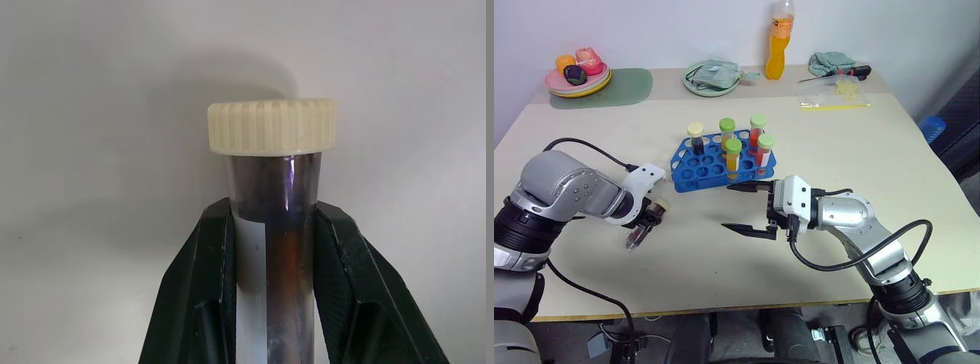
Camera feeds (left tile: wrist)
1. Quick check: width of the cream cap at 272,127?
0.5 inches
2. Measure the cream cap at 272,127 for me, longest side.
A: 2.4 inches
B: 1.3 inches
C: 4.5 inches
B
